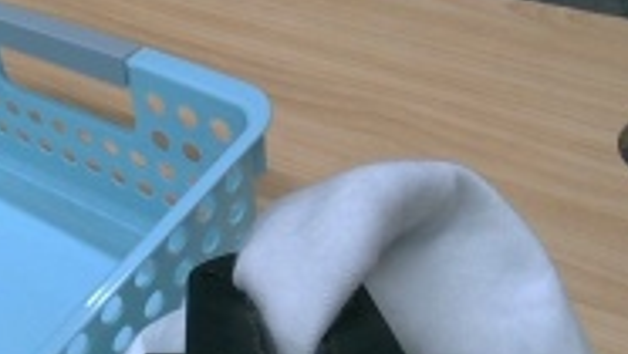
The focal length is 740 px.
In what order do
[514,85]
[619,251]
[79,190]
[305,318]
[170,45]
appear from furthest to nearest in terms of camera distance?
[170,45], [514,85], [79,190], [619,251], [305,318]

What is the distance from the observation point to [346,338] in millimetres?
84

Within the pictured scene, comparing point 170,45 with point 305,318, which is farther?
point 170,45

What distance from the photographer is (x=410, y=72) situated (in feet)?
1.251

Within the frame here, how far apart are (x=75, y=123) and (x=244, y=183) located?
101 millimetres

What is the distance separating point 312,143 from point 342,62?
0.062m

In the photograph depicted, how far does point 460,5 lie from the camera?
421 millimetres

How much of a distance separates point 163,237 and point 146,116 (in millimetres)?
83

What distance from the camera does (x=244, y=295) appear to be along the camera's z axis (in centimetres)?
9.6

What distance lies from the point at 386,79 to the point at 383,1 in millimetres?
69

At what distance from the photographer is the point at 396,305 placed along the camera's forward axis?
122 millimetres

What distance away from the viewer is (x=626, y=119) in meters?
0.350

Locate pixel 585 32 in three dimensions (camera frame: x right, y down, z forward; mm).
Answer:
(131, -70, 397)

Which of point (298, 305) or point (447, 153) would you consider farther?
point (447, 153)

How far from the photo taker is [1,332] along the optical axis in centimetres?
27.3

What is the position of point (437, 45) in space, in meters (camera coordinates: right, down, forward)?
(0.060, -0.065, 0.396)

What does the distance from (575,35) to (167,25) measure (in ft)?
0.701

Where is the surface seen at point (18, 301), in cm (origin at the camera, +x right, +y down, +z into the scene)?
(-12.1, 5.1, 28.4)

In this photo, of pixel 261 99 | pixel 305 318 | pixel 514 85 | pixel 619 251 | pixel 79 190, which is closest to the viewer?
pixel 305 318

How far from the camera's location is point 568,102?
1.178 ft

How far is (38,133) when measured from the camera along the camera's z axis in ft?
1.043

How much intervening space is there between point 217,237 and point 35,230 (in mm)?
119

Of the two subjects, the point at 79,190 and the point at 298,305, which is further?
the point at 79,190
